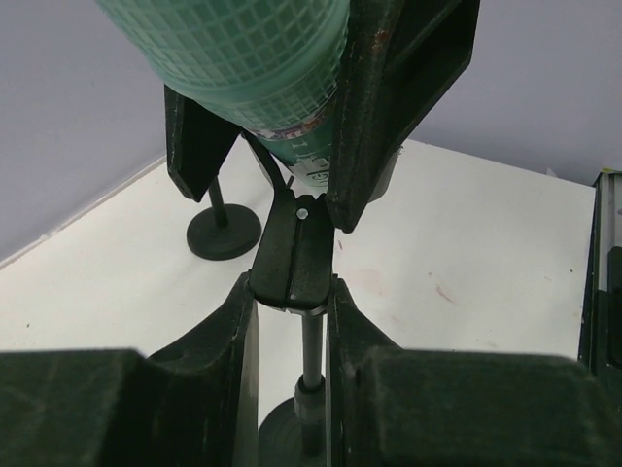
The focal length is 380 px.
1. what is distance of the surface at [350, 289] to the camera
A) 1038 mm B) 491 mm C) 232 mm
B) 491 mm
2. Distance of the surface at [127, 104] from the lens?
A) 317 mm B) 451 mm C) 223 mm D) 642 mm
D) 642 mm
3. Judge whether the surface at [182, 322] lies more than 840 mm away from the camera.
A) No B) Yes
A) No
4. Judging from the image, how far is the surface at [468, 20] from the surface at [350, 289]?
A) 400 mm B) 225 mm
A) 400 mm
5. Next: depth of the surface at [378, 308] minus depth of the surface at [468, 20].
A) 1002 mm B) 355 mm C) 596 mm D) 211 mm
B) 355 mm
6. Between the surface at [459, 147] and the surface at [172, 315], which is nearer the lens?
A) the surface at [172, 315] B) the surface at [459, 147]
A) the surface at [172, 315]
